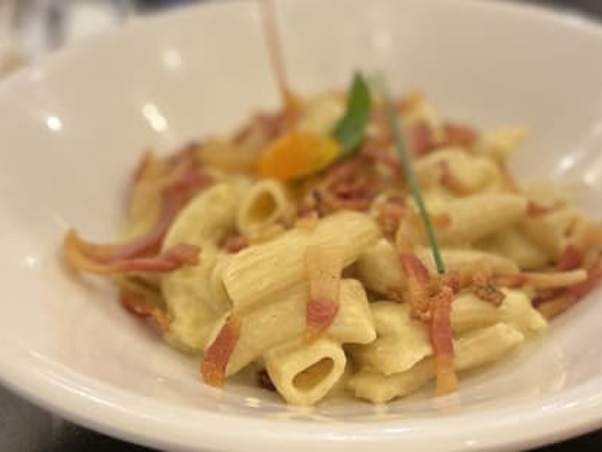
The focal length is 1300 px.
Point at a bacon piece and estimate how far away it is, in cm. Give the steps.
Position in the image: (145, 242)
Edges: (82, 270), (210, 181)
Size in pixels = sqrt((210 - 82)^2 + (270 - 181)^2) = 156 px
Actual size ≈ 4.8 cm
Distance = focal length * actual size / size in pixels = 1300 * 4.8 / 156 = 40.0 cm
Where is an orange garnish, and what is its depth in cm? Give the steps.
Position in the image: (296, 155)
Edges: (258, 165), (337, 145)
Size in pixels = sqrt((337 - 258)^2 + (165 - 145)^2) = 81 px
Actual size ≈ 2.6 cm
Distance = focal length * actual size / size in pixels = 1300 * 2.6 / 81 = 41.7 cm
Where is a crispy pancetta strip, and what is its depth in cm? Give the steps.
Position in the image: (322, 289)
Edges: (317, 339), (327, 247)
Size in pixels = sqrt((327 - 317)^2 + (339 - 247)^2) = 93 px
Actual size ≈ 2.5 cm
Distance = focal length * actual size / size in pixels = 1300 * 2.5 / 93 = 34.9 cm
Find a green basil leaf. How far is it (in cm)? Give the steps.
Position in the image: (354, 117)
Edges: (344, 155), (363, 78)
Size in pixels = sqrt((363 - 344)^2 + (155 - 78)^2) = 79 px
Actual size ≈ 2.7 cm
Distance = focal length * actual size / size in pixels = 1300 * 2.7 / 79 = 44.4 cm
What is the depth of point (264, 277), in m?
0.351
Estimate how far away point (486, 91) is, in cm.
49.5
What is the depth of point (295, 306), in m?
0.349
